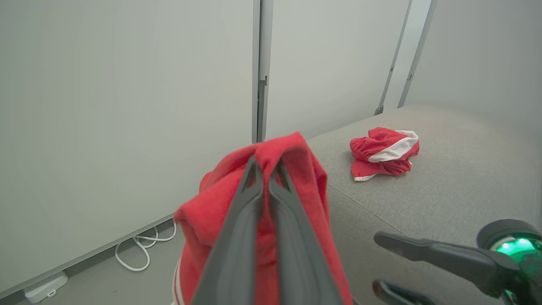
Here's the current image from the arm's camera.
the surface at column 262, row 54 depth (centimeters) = 70.1
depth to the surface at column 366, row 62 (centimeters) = 112.1
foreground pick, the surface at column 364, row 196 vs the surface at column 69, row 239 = surface at column 364, row 196
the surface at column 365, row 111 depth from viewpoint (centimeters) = 136.1
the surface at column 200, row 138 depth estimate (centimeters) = 67.0
